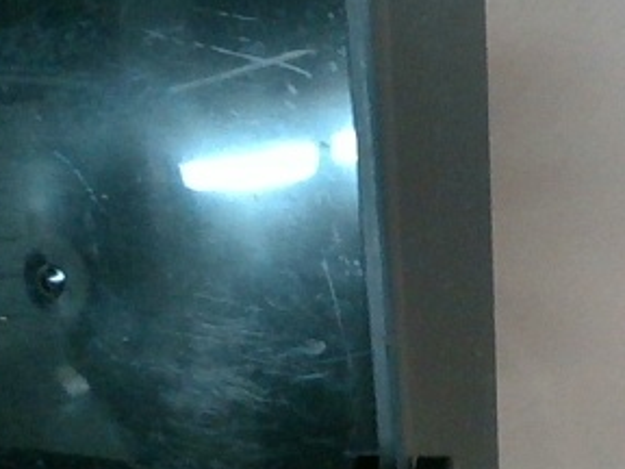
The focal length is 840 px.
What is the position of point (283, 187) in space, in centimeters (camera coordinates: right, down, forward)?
(-0.8, -1.4, 26.0)

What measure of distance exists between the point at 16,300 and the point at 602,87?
21.7 centimetres

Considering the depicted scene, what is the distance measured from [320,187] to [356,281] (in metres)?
0.03

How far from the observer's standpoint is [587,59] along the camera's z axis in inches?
10.84

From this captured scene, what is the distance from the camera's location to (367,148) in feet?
0.44

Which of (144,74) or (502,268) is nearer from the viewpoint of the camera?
(144,74)

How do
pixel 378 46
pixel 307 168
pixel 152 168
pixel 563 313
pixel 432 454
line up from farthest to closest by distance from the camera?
pixel 563 313, pixel 152 168, pixel 307 168, pixel 432 454, pixel 378 46

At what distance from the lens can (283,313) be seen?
270mm

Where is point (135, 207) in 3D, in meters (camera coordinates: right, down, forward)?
(-0.056, -0.009, 0.285)

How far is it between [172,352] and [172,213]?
0.05 metres

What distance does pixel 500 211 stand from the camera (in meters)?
0.30

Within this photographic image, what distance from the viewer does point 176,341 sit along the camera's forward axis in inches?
11.43

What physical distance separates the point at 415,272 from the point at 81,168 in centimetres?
17.0

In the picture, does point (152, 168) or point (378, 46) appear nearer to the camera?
point (378, 46)

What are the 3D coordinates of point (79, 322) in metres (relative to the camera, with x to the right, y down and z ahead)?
(-0.078, 0.030, 0.306)

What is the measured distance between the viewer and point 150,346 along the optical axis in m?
0.29

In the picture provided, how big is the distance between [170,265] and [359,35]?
0.17 metres

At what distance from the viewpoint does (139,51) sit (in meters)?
0.27

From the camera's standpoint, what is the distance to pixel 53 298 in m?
0.31

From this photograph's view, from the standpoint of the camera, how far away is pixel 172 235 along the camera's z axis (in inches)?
11.08

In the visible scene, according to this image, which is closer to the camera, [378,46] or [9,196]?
[378,46]

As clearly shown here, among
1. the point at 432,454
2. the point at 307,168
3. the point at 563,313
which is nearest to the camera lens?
the point at 432,454

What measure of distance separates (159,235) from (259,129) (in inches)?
2.05
